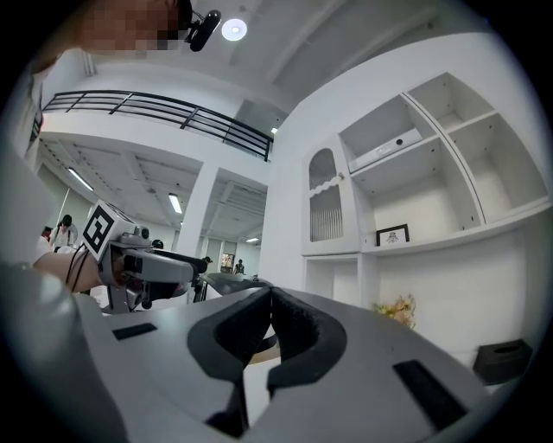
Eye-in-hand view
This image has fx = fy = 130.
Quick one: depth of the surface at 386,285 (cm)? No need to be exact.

45 centimetres

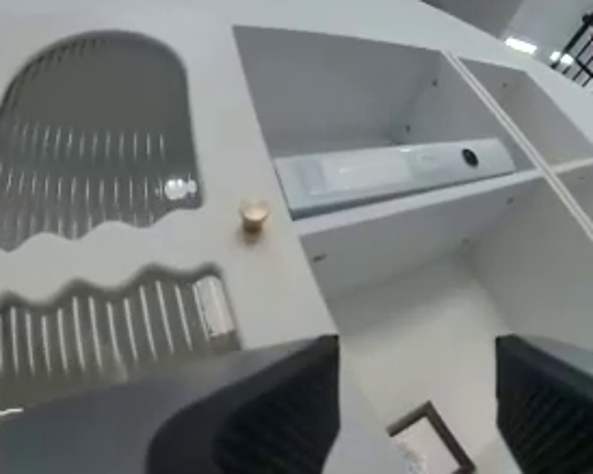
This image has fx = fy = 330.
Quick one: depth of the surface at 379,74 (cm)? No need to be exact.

53 centimetres

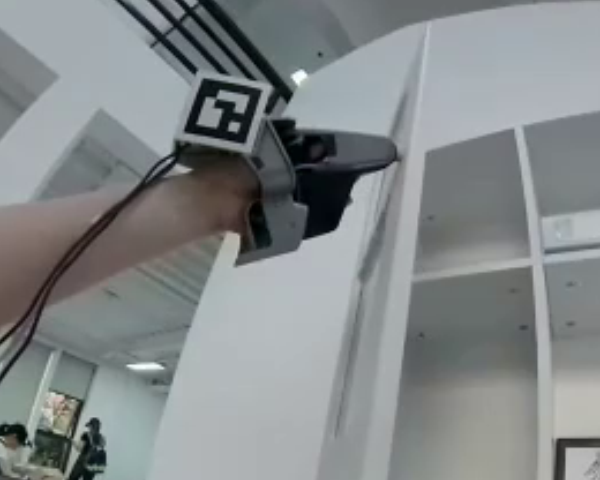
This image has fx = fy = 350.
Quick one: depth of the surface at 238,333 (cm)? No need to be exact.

116 centimetres

